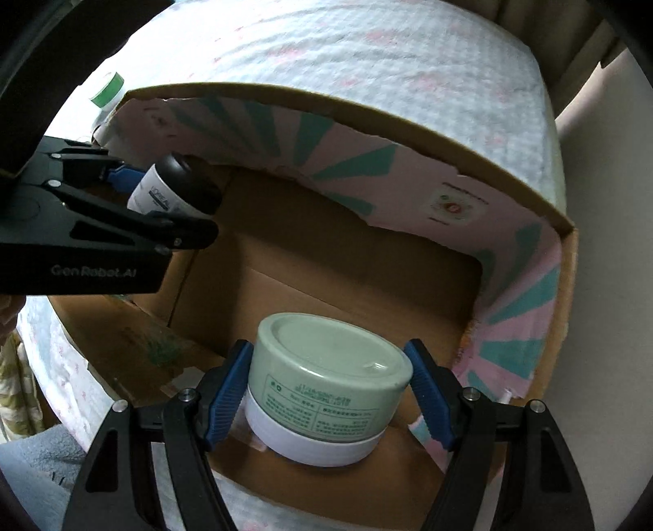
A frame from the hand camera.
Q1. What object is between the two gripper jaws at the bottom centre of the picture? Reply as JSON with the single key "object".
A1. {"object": "jar"}

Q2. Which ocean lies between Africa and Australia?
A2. The Indian Ocean

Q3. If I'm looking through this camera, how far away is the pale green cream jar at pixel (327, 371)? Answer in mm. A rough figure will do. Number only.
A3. 76

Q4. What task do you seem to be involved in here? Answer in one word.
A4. Packing

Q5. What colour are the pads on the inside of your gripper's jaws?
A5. Blue

